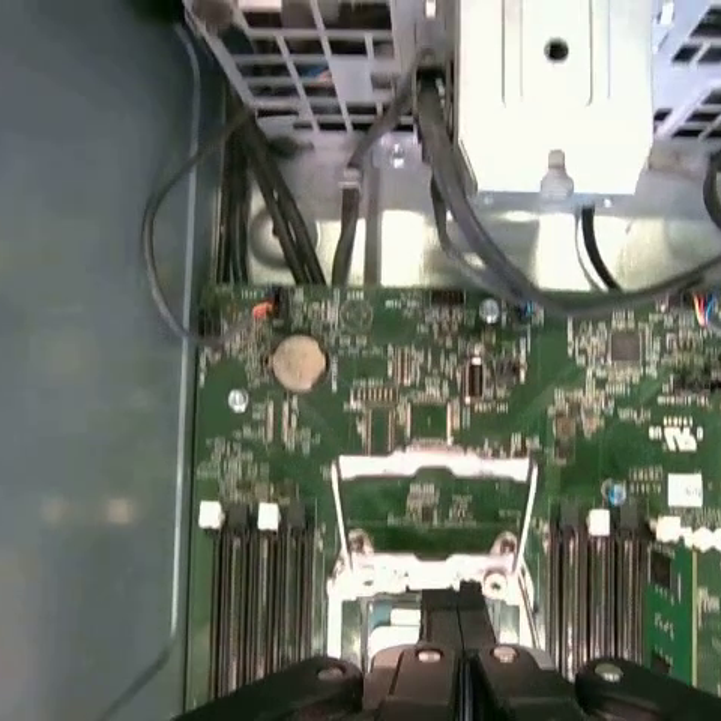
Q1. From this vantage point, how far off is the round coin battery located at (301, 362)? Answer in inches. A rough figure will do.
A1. Roughly 9 inches from the viewpoint.

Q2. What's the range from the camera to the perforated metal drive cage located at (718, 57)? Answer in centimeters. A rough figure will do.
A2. 18 centimeters or so.

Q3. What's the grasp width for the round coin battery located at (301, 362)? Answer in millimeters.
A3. Best guess: 21 millimeters.

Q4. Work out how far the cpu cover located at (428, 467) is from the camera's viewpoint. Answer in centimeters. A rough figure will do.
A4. Roughly 22 centimeters from the viewpoint.

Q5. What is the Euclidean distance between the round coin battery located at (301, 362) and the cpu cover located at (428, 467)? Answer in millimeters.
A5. Approximately 61 millimeters.

